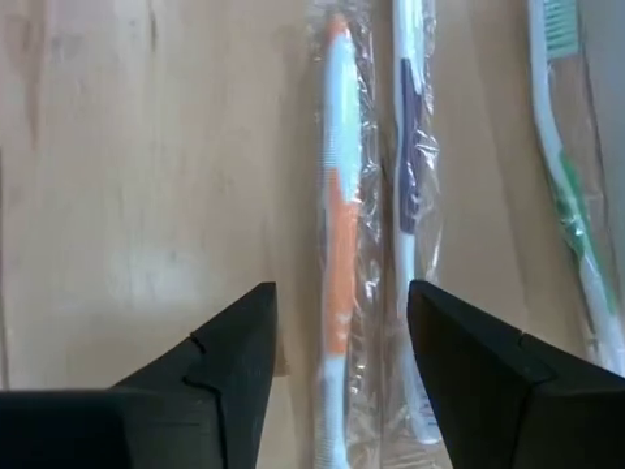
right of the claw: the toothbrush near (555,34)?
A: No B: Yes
B: Yes
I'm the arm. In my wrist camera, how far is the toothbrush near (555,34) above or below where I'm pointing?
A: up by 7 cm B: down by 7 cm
A: up by 7 cm
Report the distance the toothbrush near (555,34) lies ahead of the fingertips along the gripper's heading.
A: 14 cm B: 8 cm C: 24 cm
B: 8 cm
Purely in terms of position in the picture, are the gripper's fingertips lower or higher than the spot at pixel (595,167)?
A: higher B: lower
B: lower
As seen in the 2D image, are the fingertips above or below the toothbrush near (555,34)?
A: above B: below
B: below
